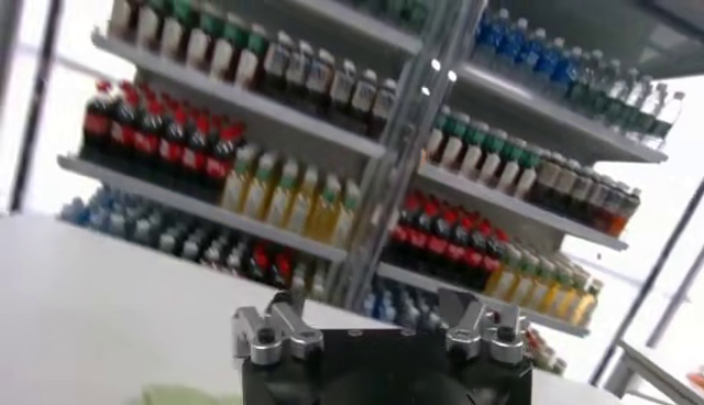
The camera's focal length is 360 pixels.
Can you estimate how far the surface at (537, 262) is from the surface at (519, 241)?

0.7 ft or so.

closer one? the surface at (363, 78) / the surface at (519, 241)

The surface at (363, 78) is the nearer one.

From where the camera stands, is the surface at (232, 192) or the surface at (459, 195) closer?

That would be the surface at (232, 192).

Compute the depth of the surface at (498, 302) in camera coordinates.

Estimated at 4.2 ft.

Say whether the surface at (537, 262) is located less than 6 ft from the camera that shot this.

Yep.

How far apart, point to point, are the surface at (232, 192) and the surface at (459, 195)?

Around 3.0 ft.

So how far away from us is the surface at (404, 286) in this picture?

About 4.8 ft from the camera.

Give me the direct distance from the surface at (404, 286) to the surface at (363, 78).

It comes to 2.6 ft.

